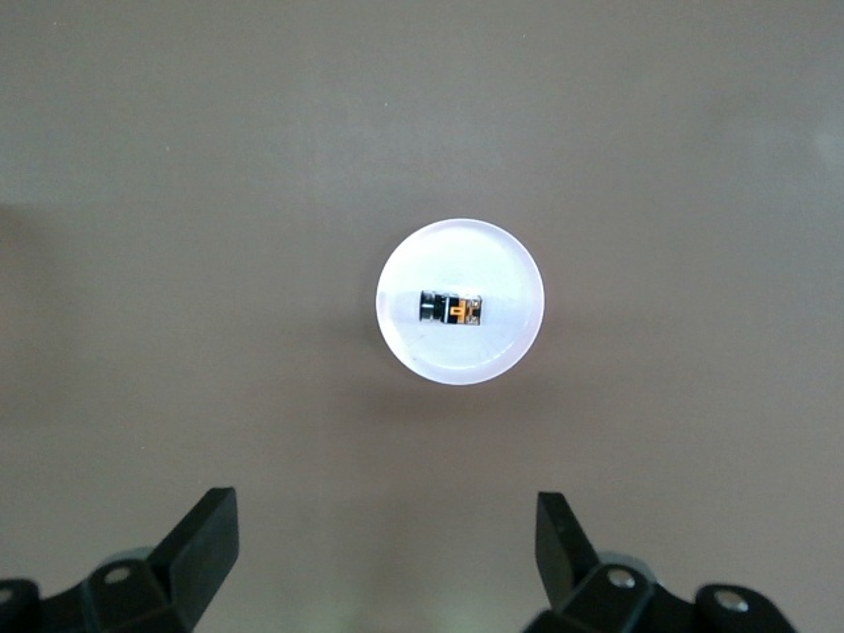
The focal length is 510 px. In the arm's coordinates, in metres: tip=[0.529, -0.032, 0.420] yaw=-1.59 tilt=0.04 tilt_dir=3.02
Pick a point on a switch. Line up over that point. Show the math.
Switch: pixel (451, 309)
Spot straight below the gripper: (413, 312)
Gap right in the image ≈ 0.043 m
Gap up in the image ≈ 0.005 m
Image right, in the arm's axes = (cos(yaw), sin(yaw)) = (cos(-1.59), sin(-1.59)) = (-0.019, -1.000)
Image up, in the arm's axes = (-sin(yaw), cos(yaw)) = (1.000, -0.019)
Move = gap right × image right + gap up × image up = 0.043 × (-0.019, -1.000) + 0.005 × (1.000, -0.019) = (0.004, -0.043) m
Target = tip + move = (0.529, -0.032) + (0.004, -0.043) = (0.533, -0.075) m
Distance to move = √(0.004² + (-0.043)²) = 0.043 m
Lined up before the move (within 0.02 m)? 0.043 ≥ 0.02, so no
